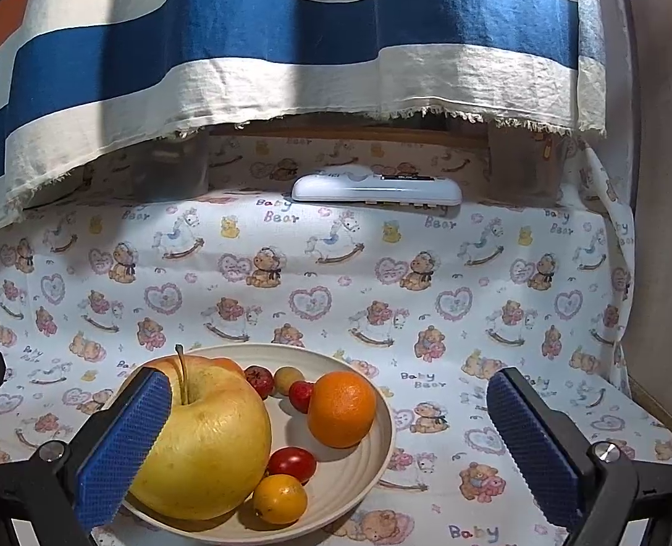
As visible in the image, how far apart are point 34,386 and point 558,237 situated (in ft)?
1.68

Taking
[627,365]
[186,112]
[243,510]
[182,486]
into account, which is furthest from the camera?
[627,365]

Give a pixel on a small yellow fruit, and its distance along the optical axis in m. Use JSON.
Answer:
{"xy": [280, 499], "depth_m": 0.161}

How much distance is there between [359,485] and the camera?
0.621 feet

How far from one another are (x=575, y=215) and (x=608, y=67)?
17.0 centimetres

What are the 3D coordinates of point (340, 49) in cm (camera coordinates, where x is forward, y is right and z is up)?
(30.6, 0.5, 20.6)

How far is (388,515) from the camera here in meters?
0.18

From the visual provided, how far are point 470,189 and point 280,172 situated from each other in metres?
0.21

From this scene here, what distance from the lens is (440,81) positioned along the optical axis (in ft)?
0.75

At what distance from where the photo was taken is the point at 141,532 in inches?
5.94

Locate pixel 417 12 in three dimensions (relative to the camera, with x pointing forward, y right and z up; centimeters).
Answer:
(21.7, 5.9, 18.3)

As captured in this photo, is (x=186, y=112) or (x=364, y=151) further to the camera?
(x=364, y=151)

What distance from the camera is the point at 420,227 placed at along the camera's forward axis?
0.31 meters

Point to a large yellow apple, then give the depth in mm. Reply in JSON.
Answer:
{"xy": [201, 452], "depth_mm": 144}

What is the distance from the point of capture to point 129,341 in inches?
12.83

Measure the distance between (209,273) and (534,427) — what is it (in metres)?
0.28

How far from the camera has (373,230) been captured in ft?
1.00

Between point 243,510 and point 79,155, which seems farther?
point 79,155

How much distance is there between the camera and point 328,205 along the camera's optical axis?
305 mm
